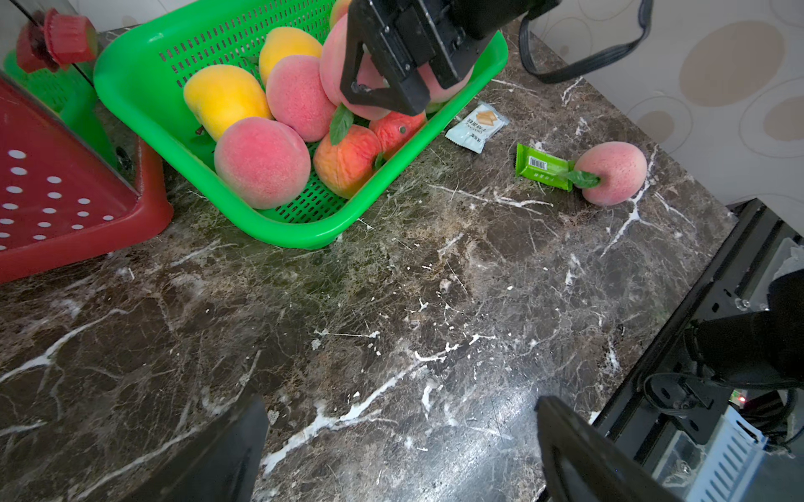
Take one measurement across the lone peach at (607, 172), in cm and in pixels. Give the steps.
Actual span: about 7.5 cm
Edge pixels: (588, 150), (629, 197)
Apparent span = sqrt((629 - 588)^2 + (197 - 150)^2) = 62 px
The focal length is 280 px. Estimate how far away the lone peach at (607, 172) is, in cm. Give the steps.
Distance = focal length * actual span / apparent span = 280 * 7.5 / 62 = 33.9 cm
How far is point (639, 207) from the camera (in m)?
0.411
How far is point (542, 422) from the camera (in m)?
0.092
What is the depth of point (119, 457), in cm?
21.5
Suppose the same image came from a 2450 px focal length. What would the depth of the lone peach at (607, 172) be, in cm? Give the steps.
Distance = focal length * actual span / apparent span = 2450 * 7.5 / 62 = 296.4 cm
